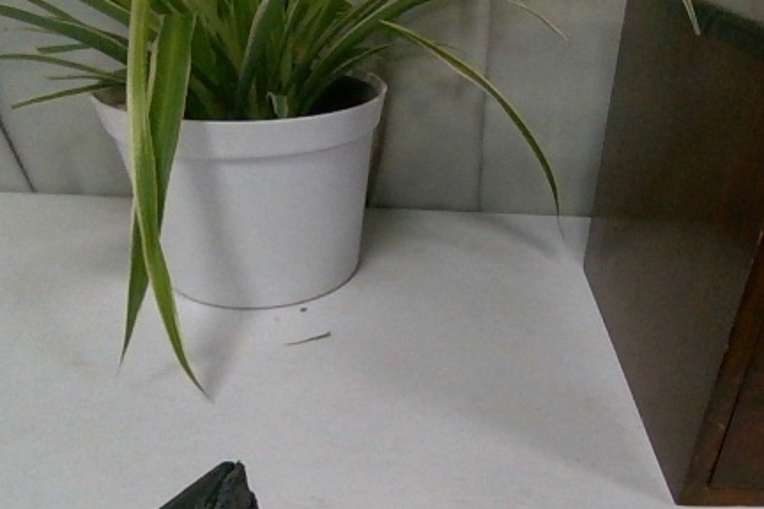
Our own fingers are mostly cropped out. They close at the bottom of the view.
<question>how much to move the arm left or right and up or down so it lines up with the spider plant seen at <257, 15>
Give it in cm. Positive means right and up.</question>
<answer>[-12.1, +3.9]</answer>
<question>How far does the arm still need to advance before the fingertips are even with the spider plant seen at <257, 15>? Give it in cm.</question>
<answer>33.1</answer>
